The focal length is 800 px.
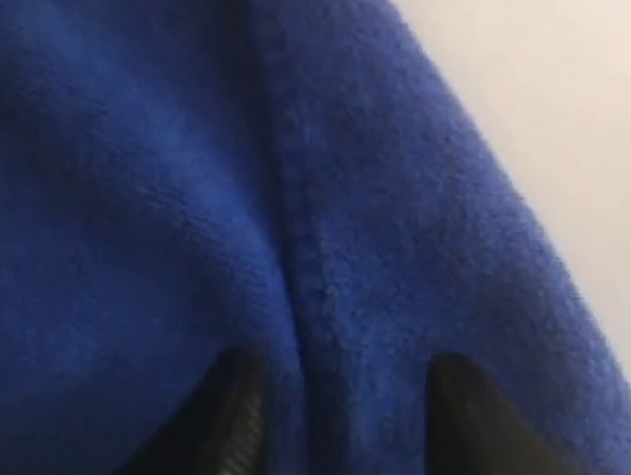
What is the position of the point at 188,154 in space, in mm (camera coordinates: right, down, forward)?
(-20, -13, 129)

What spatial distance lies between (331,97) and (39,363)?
6.2 centimetres

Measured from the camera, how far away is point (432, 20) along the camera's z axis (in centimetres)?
14.5

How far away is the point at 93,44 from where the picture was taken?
126 mm

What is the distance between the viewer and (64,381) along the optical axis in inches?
5.05

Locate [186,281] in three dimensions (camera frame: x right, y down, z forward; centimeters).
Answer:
(-2.1, 0.7, 13.0)

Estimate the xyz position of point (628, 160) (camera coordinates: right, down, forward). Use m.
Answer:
(0.062, -0.015, 0.156)

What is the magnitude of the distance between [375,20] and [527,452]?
0.252ft

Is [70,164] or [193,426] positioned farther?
[70,164]

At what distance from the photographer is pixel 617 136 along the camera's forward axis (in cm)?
15.5

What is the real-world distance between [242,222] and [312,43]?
3.2 centimetres

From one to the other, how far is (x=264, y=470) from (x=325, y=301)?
28 millimetres

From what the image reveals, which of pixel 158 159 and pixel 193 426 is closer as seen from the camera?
pixel 193 426

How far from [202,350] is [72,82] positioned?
4.7cm

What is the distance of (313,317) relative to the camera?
0.13 metres

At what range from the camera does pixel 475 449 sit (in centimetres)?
8.9

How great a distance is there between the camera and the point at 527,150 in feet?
0.50

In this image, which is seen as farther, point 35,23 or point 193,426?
point 35,23

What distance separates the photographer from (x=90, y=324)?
0.422ft

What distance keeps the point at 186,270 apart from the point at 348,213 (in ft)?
0.09

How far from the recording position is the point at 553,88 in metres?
0.15
